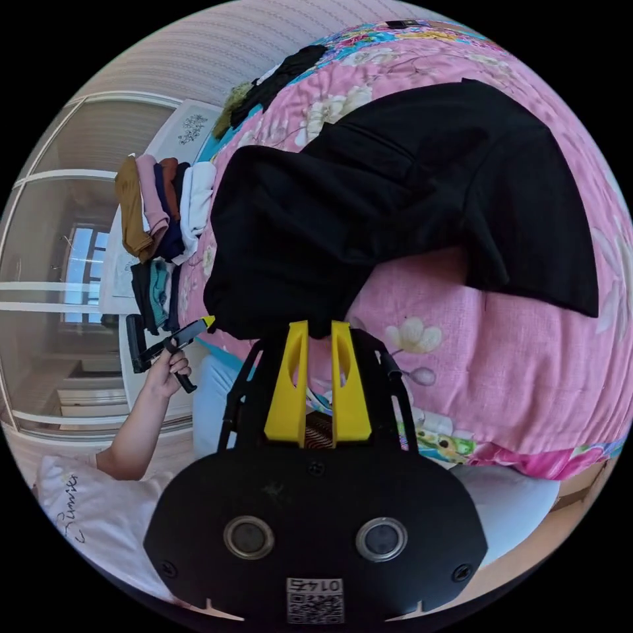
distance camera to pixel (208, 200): 433 mm
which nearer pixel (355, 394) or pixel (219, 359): pixel (355, 394)
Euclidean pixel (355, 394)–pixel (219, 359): 450 mm
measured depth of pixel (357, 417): 63 mm
